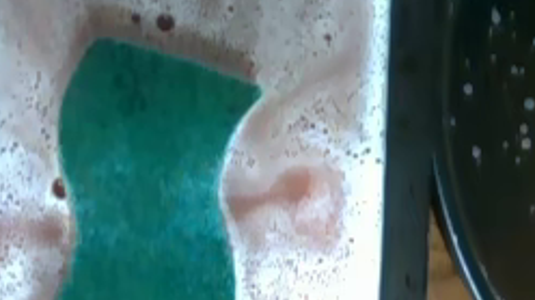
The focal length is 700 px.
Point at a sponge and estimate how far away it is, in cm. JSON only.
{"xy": [149, 210], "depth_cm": 26.5}
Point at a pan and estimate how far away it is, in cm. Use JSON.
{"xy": [410, 167], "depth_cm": 29.9}
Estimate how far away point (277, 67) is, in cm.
29.5
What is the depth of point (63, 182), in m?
0.27
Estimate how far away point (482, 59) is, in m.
0.32
